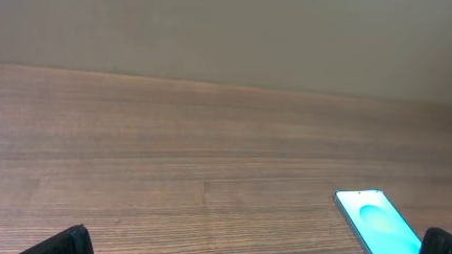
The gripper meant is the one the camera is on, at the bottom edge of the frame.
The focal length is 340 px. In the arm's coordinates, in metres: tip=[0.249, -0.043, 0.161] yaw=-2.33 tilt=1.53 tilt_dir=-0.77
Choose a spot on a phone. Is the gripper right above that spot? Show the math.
Phone: at (389, 239)
Going straight down, the gripper lands: below the picture
Offset right in the picture ≈ 0.175 m
Offset up in the picture ≈ 0.186 m
Picture right, in the arm's axes = (cos(yaw), sin(yaw)) = (cos(-2.33), sin(-2.33)) = (-0.688, -0.725)
Picture up, in the arm's axes = (-sin(yaw), cos(yaw)) = (0.725, -0.688)
Move = offset right · picture right + offset up · picture up = 0.175 · (-0.688, -0.725) + 0.186 · (0.725, -0.688) = (0.014, -0.255) m
Target = tip + move = (0.249, -0.043) + (0.014, -0.255) = (0.263, -0.298) m
Distance to move = √(0.014² + (-0.255)²) = 0.255 m
Lined up (within 0.02 m)? 0.255 ≥ 0.02, so no
